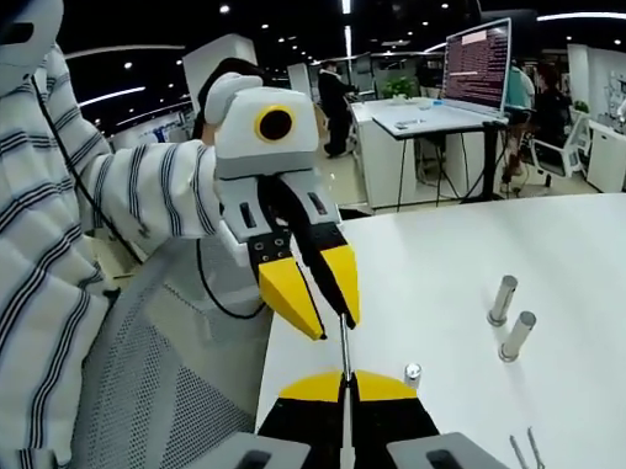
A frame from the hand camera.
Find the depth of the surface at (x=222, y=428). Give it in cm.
22
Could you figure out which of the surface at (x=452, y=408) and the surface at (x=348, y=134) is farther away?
surface at (x=348, y=134)
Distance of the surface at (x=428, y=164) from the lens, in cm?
238
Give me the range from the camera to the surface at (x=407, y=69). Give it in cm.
446
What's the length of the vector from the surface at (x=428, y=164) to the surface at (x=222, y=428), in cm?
267
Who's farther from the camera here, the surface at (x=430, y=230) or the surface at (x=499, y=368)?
surface at (x=430, y=230)
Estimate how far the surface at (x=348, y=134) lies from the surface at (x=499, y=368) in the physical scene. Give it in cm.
380
